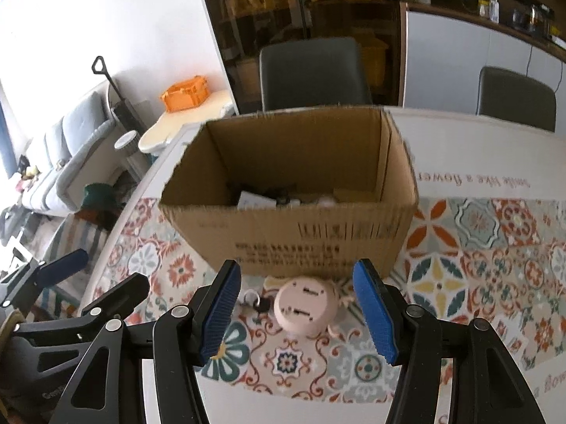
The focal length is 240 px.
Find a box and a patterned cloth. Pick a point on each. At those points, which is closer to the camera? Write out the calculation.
Box: at (350, 153), depth ≈ 31.3 cm
Patterned cloth: at (468, 279), depth ≈ 25.2 cm
Compare the depths: 25.2 < 31.3
Closer: patterned cloth
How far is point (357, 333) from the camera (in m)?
0.24
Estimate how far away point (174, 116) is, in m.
1.33
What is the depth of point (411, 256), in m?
0.29
